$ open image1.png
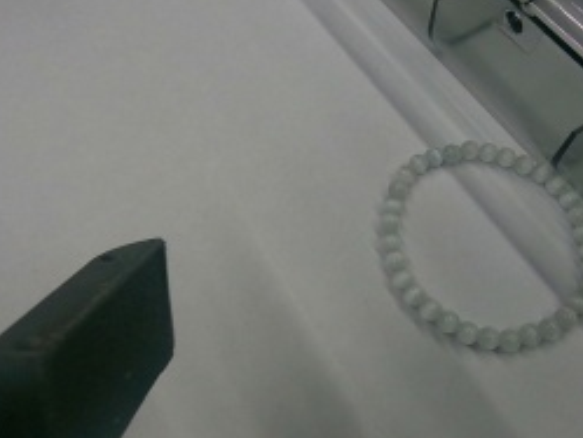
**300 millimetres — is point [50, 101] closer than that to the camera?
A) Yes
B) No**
A

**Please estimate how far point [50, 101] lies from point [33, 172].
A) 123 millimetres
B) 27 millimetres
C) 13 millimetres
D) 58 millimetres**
B

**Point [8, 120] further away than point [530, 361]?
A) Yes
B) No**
A

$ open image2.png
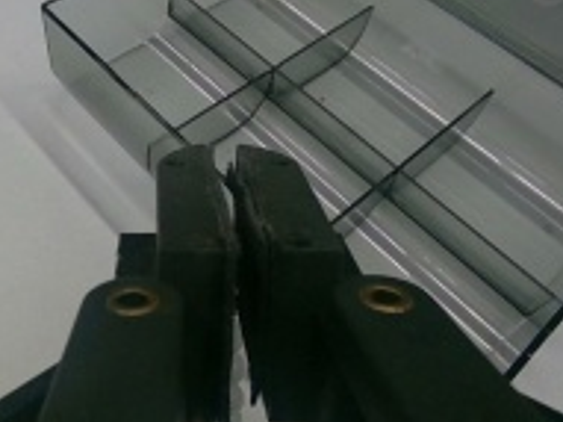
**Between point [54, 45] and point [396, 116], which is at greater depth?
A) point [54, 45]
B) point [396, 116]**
B

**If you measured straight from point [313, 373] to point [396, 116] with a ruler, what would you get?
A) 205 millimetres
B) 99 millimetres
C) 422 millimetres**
A

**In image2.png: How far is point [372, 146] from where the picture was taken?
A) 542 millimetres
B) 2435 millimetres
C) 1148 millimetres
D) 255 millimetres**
D

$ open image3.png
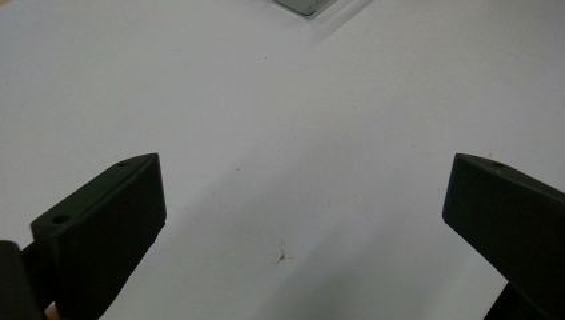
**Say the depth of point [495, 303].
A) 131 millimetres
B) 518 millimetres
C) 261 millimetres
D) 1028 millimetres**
A

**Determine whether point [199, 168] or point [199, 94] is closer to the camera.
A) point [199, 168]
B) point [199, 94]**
A

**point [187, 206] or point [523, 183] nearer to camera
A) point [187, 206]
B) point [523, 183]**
B

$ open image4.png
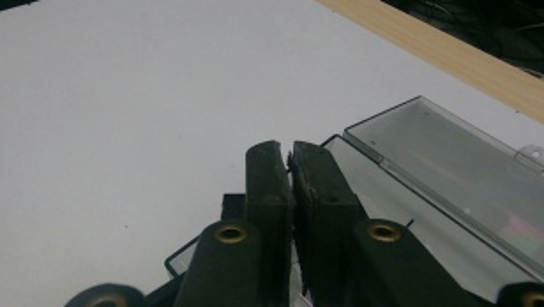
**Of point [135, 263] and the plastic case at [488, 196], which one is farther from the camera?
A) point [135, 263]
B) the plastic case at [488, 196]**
B

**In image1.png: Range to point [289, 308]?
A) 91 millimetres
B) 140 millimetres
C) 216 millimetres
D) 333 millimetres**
B

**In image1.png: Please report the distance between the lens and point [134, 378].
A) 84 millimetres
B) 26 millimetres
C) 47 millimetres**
A

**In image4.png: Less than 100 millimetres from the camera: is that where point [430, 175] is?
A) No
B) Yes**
A

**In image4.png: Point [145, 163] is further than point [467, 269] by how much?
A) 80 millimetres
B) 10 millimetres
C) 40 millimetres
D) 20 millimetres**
C

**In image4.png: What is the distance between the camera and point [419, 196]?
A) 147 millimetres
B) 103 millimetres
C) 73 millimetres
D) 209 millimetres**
D

